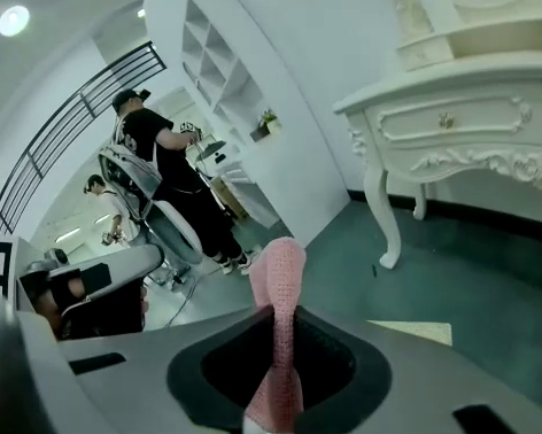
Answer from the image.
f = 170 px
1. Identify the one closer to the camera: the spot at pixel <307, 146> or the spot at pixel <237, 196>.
The spot at pixel <307, 146>
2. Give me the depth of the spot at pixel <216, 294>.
Around 144.6 centimetres
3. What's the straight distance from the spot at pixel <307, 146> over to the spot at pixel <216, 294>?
Around 141.0 centimetres
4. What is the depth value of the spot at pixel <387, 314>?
Around 57.8 centimetres
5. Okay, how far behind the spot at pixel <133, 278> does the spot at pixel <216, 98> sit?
Around 129.0 centimetres
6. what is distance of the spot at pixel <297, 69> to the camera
Around 85.4 centimetres
